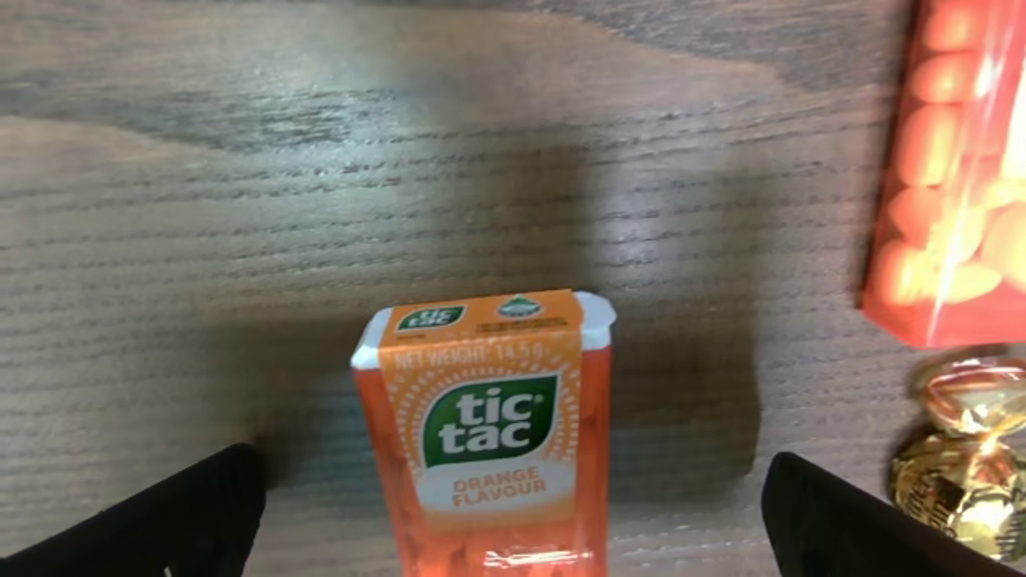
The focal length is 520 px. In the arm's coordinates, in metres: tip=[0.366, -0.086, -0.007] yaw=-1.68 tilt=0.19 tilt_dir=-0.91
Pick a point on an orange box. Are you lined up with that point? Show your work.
Orange box: at (488, 433)
Spot straight below the gripper: (503, 482)
Gap right in the picture ≈ -0.002 m
Gap up in the picture ≈ 0.019 m
Picture right, in the arm's axes = (cos(yaw), sin(yaw)) = (cos(-1.68), sin(-1.68)) = (-0.109, -0.994)
Picture up, in the arm's axes = (-sin(yaw), cos(yaw)) = (0.994, -0.109)
Move = gap right × picture right + gap up × picture up = -0.002 × (-0.109, -0.994) + 0.019 × (0.994, -0.109) = (0.019, 0.000) m
Target = tip + move = (0.366, -0.086) + (0.019, 0.000) = (0.385, -0.086) m
Distance to move = √(0.019² + 0.000²) = 0.019 m
Lined up (within 0.02 m)? 0.019 < 0.02, so yes
